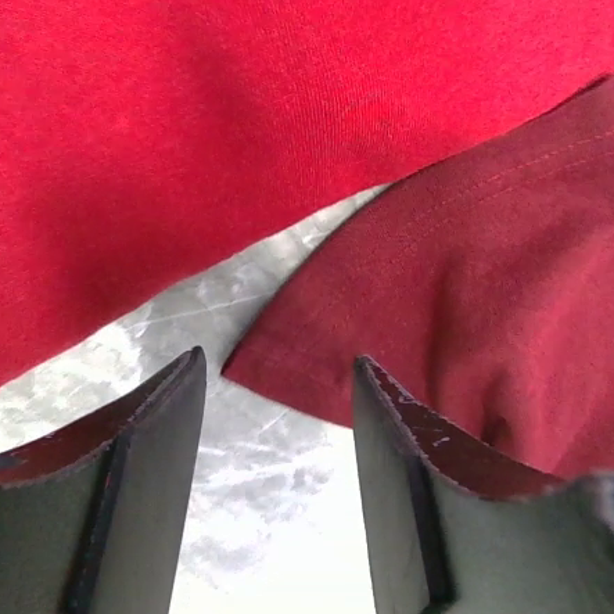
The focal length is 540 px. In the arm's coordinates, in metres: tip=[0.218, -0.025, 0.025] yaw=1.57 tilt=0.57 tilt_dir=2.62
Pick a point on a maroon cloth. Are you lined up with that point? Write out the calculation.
Maroon cloth: pixel (545, 282)
Going straight down, the gripper lands at: (262, 337)
Gap right in the picture ≈ 0.092 m
Gap up in the picture ≈ 0.013 m
Picture right, in the arm's axes = (cos(yaw), sin(yaw)) = (cos(1.57), sin(1.57)) = (0.001, 1.000)
Picture up, in the arm's axes = (-sin(yaw), cos(yaw)) = (-1.000, 0.001)
Move = gap right * picture right + gap up * picture up = 0.092 * (0.001, 1.000) + 0.013 * (-1.000, 0.001) = (-0.013, 0.092) m
New position = tip + move = (0.218, -0.025) + (-0.013, 0.092) = (0.205, 0.067) m
Length of the move = sqrt((-0.013)^2 + 0.092^2) = 0.093 m
Lined up (within 0.02 m)? 0.093 >= 0.02, so no
